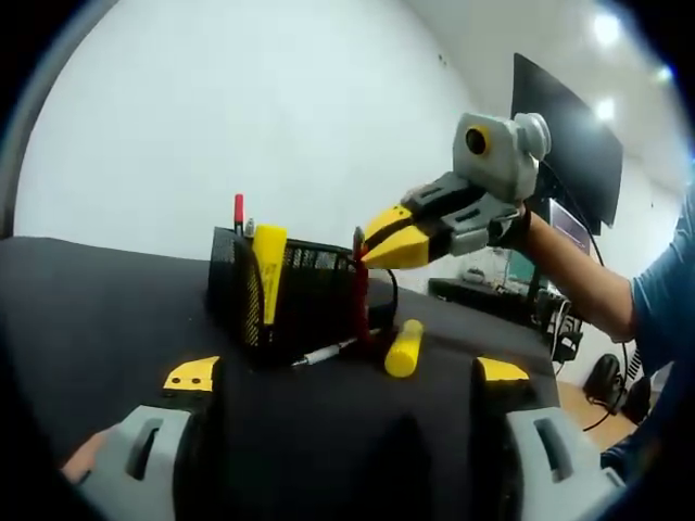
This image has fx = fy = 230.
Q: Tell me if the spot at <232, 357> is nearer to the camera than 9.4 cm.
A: no
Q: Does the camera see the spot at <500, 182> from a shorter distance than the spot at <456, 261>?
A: yes
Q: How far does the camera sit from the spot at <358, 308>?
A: About 19.4 cm from the camera.
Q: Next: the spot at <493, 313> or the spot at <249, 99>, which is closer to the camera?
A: I'd say the spot at <249, 99>.
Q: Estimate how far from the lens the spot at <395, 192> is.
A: Roughly 95.0 cm.
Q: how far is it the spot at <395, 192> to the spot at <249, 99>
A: About 69.2 cm.
